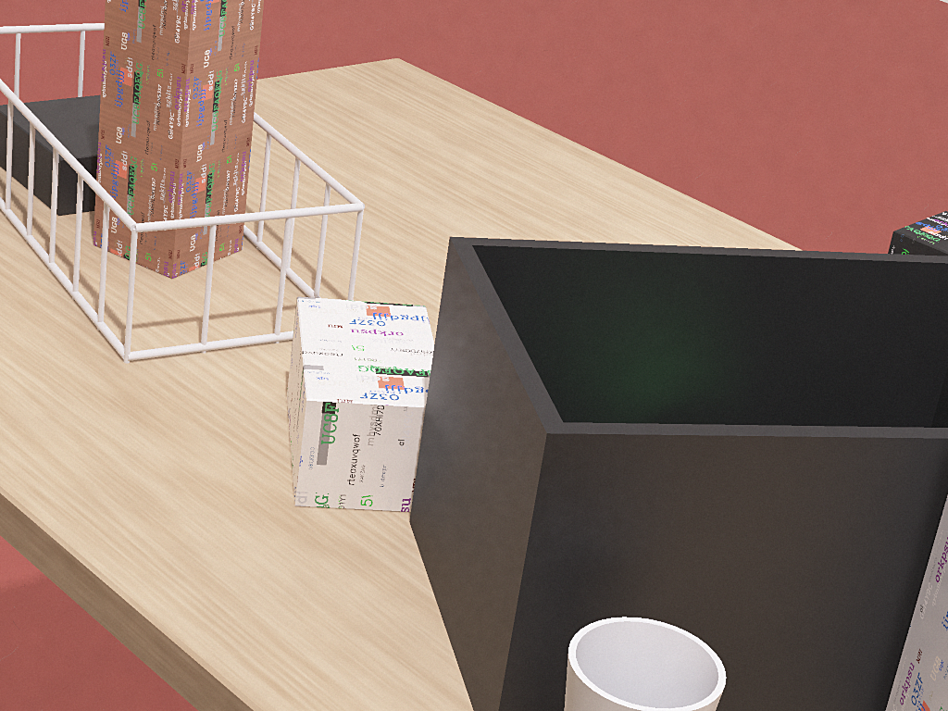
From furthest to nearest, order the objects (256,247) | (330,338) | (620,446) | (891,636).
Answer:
(256,247)
(330,338)
(891,636)
(620,446)

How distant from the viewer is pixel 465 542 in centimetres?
90.8

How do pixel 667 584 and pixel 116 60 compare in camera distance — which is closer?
pixel 667 584

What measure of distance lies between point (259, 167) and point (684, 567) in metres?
0.726

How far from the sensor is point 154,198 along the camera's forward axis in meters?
1.247

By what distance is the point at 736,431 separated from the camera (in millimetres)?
805

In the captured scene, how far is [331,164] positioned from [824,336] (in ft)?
1.894

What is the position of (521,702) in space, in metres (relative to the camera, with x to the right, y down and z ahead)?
(0.021, 0.155, 0.844)

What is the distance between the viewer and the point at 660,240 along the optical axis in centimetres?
144.1

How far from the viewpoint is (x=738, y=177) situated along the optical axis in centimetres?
424.5

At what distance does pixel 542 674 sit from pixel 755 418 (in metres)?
0.254

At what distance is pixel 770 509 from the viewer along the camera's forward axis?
0.824m

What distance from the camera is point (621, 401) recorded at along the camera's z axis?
100.9 cm

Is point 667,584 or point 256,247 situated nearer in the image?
point 667,584

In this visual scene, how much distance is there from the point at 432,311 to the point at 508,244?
32.3 cm

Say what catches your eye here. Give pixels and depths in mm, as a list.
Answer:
- box (357,402): 1001 mm

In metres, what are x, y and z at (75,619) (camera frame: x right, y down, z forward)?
(-0.512, 0.339, 2.421)

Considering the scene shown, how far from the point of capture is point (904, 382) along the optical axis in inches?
41.08
